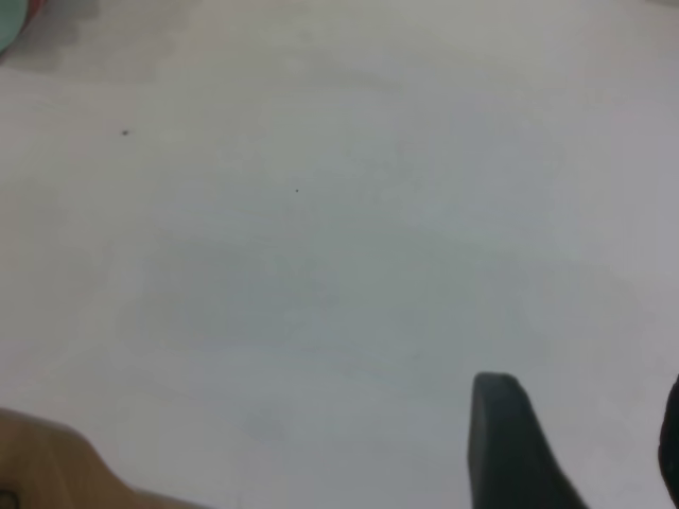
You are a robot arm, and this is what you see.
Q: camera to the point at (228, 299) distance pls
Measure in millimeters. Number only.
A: 469
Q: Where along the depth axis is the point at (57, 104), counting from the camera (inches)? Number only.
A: 21.6
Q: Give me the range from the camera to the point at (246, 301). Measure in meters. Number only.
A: 0.469
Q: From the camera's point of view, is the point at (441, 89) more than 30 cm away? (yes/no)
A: Yes
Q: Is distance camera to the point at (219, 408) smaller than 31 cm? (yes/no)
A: No
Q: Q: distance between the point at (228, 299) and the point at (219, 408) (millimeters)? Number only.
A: 81
